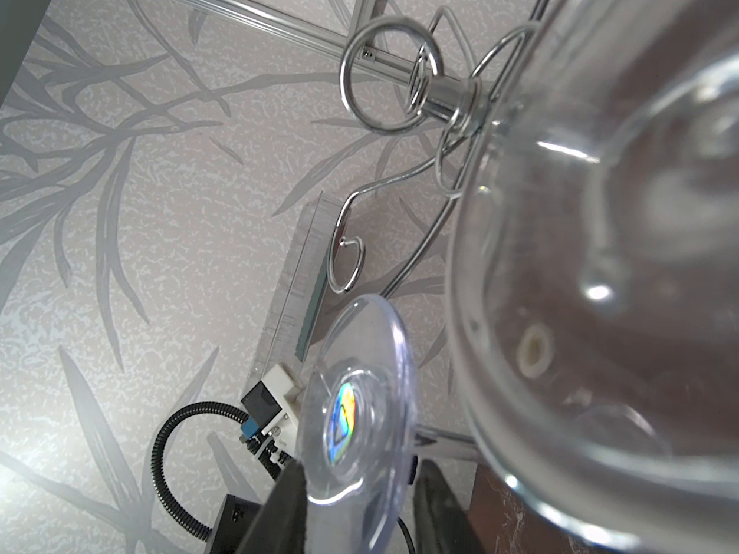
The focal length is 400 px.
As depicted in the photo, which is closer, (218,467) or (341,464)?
(341,464)

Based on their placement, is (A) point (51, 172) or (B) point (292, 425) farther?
(A) point (51, 172)

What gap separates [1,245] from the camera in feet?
2.061

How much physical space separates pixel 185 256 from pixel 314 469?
2.113 ft

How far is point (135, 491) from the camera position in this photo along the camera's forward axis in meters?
0.648

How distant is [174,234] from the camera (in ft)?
2.250

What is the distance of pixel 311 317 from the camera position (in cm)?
70.9

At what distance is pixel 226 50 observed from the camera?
0.727 meters

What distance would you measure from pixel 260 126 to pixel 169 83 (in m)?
0.180

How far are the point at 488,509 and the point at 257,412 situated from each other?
1.492 feet

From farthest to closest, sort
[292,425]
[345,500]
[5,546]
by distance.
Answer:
1. [5,546]
2. [292,425]
3. [345,500]

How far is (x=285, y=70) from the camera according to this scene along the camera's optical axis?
29.44 inches

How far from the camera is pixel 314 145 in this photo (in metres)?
0.750

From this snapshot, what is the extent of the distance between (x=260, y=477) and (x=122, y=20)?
809mm

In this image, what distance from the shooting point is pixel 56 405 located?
632 mm

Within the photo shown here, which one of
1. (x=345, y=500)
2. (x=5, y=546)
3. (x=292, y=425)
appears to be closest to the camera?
(x=345, y=500)

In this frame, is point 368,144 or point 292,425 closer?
point 292,425

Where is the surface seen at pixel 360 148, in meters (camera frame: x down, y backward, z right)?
(-0.239, -0.768, -0.020)

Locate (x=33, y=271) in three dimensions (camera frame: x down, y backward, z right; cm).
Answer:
(-0.9, -63.6, -55.6)

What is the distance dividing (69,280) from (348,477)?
729 mm

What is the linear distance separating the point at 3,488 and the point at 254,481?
0.377 metres

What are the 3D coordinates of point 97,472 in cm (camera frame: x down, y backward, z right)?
(29.1, -63.8, -43.6)

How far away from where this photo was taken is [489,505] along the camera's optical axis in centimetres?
63.5
